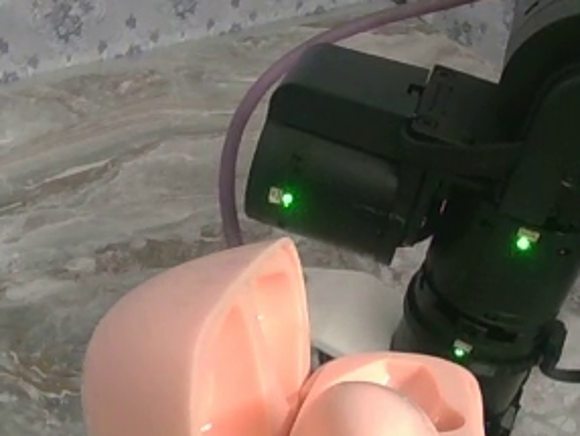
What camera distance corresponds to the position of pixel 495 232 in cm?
27.0

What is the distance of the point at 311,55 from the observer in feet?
0.942

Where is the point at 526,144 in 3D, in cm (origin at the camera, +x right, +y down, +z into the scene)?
(7.1, -2.2, 23.5)

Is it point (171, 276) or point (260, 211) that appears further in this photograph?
point (260, 211)

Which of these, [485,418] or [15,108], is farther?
[15,108]

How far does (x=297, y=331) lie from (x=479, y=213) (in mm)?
186

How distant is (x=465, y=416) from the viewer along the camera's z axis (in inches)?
3.30

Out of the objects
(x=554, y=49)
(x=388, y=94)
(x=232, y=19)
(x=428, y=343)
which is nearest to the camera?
(x=554, y=49)

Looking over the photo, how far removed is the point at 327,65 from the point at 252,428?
0.220m

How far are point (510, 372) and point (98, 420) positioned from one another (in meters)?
0.265

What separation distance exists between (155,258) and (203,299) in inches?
17.63

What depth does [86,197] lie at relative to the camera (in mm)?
546

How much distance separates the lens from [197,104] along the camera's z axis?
0.657 metres

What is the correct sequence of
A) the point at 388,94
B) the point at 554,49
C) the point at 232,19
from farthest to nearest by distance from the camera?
the point at 232,19 → the point at 388,94 → the point at 554,49

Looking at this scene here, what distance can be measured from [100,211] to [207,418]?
0.482 metres

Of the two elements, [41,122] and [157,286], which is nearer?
[157,286]

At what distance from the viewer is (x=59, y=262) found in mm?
495

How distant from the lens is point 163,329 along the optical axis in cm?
6.7

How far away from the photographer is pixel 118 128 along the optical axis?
612 mm

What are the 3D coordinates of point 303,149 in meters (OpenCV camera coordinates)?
(0.005, -0.024, 0.278)

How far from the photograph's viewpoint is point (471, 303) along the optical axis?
0.948 feet

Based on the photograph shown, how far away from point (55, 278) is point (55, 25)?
0.268 metres

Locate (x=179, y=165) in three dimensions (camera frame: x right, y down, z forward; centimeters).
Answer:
(-7.9, -3.8, 58.9)
